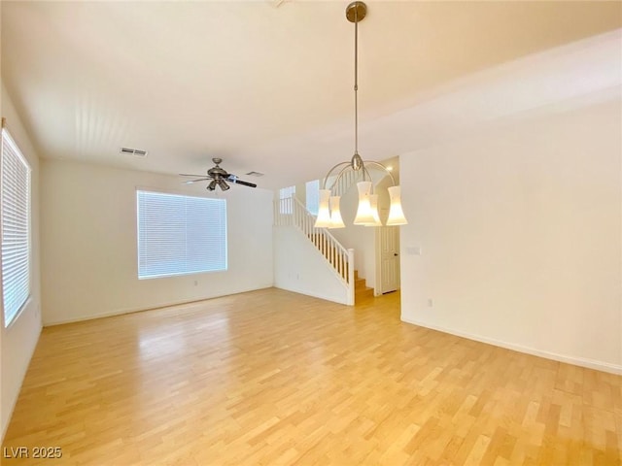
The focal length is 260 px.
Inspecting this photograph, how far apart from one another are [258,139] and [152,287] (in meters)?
3.86

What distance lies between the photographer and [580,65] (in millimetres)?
2164

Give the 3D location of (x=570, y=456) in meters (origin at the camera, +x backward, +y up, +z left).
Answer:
(-1.78, -1.51, -1.74)

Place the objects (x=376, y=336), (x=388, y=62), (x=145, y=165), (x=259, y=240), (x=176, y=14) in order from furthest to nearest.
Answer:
1. (x=259, y=240)
2. (x=145, y=165)
3. (x=376, y=336)
4. (x=388, y=62)
5. (x=176, y=14)

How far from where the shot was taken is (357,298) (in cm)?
592

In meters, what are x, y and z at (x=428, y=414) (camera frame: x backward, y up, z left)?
(-2.20, -1.51, -0.97)

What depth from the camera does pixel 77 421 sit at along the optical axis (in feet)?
7.07

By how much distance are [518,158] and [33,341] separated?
663 centimetres

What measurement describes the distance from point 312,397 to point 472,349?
230cm

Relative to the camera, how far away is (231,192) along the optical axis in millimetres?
6551

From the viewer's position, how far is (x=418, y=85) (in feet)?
7.89

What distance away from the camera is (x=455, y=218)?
12.6 ft

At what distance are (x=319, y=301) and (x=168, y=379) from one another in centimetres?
350

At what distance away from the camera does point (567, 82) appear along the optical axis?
94.7 inches

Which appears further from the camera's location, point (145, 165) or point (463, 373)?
point (145, 165)

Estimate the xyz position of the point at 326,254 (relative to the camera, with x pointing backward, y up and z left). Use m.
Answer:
(-6.10, -0.50, -0.35)

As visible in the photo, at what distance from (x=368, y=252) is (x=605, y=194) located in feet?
13.7

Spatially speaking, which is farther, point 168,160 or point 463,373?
point 168,160

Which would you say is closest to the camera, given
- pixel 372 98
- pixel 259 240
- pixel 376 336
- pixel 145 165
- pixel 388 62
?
pixel 388 62

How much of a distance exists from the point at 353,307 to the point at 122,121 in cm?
470

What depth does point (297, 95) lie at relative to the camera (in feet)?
8.36

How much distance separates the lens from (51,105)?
2.62 meters
